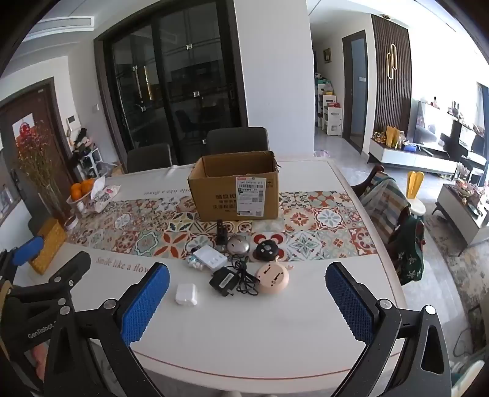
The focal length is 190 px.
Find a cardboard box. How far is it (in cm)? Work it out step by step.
Location: (214, 178)
Endpoints: (190, 188), (277, 184)
Apparent span = sqrt((277 - 190)**2 + (188 - 184)**2) = 87 px
Physical span ~ 22.6 cm
Depth = focal length * physical span / apparent span = 190 * 22.6 / 87 = 49.4 cm
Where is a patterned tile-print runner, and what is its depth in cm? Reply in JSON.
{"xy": [316, 225], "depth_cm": 50.1}
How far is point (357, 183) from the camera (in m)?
1.920
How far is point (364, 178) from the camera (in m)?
1.990
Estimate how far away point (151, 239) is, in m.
0.522
